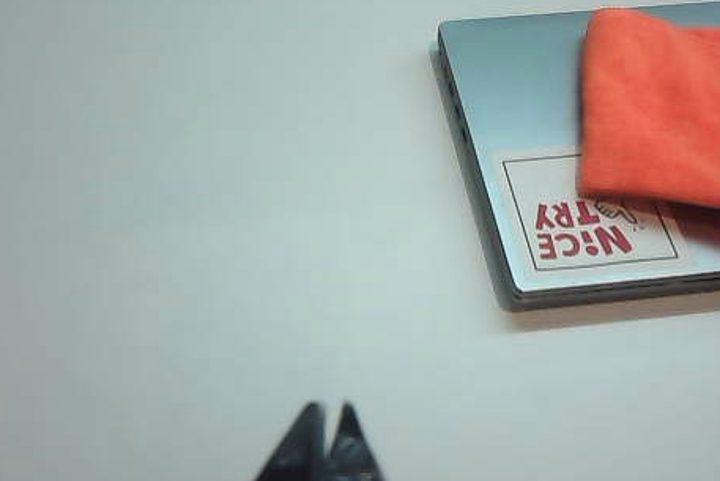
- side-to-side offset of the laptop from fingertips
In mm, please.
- Right by 95 millimetres
